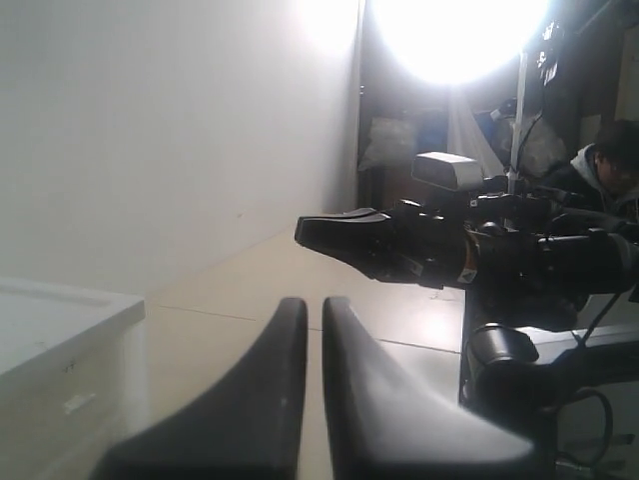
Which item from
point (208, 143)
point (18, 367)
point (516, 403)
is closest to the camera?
point (18, 367)

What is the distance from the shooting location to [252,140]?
1405 millimetres

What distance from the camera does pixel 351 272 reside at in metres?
1.206

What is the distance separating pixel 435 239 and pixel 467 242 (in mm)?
34

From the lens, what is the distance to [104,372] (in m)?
0.406

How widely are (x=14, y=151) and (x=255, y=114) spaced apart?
0.774 metres

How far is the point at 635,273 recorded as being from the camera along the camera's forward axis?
462mm

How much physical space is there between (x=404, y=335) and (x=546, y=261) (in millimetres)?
438

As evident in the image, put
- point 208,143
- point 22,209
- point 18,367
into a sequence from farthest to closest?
point 208,143 → point 22,209 → point 18,367

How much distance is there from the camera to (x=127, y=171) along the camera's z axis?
922 millimetres

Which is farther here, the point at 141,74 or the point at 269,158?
the point at 269,158

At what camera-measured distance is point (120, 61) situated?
34.46 inches

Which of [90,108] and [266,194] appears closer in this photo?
[90,108]

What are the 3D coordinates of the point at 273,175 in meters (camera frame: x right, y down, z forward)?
(-0.142, -0.135, 1.565)

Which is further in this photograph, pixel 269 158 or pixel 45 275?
pixel 269 158

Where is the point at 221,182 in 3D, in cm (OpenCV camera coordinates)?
(-24.8, -9.0, 126.0)

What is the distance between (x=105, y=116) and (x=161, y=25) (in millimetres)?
243

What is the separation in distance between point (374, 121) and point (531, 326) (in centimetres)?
226.9

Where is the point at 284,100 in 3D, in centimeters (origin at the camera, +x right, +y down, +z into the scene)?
(-10.9, -37.9, 159.1)

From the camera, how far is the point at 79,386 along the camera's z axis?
0.384 m

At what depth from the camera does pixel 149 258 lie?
102.6cm

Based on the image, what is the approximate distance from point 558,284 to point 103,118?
2.444 feet

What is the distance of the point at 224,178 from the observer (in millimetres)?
1274
